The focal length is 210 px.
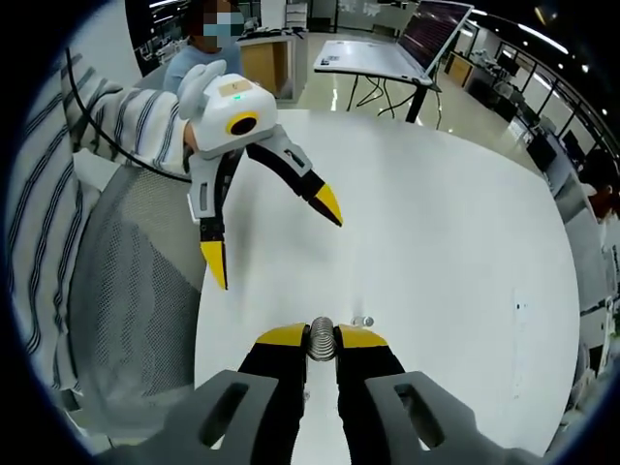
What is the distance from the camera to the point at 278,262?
284 millimetres

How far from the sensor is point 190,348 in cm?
25.0

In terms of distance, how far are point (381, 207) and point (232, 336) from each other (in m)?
0.303

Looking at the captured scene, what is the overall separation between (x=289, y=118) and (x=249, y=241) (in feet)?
1.072

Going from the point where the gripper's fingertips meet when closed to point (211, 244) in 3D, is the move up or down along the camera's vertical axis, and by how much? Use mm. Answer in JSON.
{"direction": "up", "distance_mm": 54}

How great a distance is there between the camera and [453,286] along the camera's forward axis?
274mm

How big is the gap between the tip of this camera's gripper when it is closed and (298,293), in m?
0.145

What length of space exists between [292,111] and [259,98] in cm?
39.2

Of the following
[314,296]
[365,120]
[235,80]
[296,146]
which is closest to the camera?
[235,80]

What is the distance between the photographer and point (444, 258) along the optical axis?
295 mm

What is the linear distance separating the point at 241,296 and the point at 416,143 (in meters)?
0.485

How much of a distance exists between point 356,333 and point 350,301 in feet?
0.569

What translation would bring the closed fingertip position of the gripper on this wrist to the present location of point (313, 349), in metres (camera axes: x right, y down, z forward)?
(-0.007, -0.003, -0.029)

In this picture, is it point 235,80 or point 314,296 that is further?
point 314,296

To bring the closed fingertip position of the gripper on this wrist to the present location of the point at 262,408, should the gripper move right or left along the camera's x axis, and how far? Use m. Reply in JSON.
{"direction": "left", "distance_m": 0.020}

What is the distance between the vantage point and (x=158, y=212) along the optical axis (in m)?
0.235

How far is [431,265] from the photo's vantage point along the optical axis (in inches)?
11.37

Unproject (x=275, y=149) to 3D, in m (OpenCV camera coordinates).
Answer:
(-0.044, -0.089, 0.194)

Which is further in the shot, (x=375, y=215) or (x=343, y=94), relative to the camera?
(x=343, y=94)

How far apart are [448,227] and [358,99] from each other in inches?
81.37

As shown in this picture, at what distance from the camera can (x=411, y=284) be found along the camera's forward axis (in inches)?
10.86

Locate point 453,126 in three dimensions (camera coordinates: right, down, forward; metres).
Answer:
(1.645, -1.336, 1.824)

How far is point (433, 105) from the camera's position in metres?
2.045

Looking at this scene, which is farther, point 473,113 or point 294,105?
point 473,113

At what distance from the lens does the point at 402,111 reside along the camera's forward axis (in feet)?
5.392

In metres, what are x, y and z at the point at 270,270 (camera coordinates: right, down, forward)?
(-0.066, 0.048, 0.278)

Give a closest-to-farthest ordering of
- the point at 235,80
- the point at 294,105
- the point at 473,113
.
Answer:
the point at 235,80 → the point at 294,105 → the point at 473,113
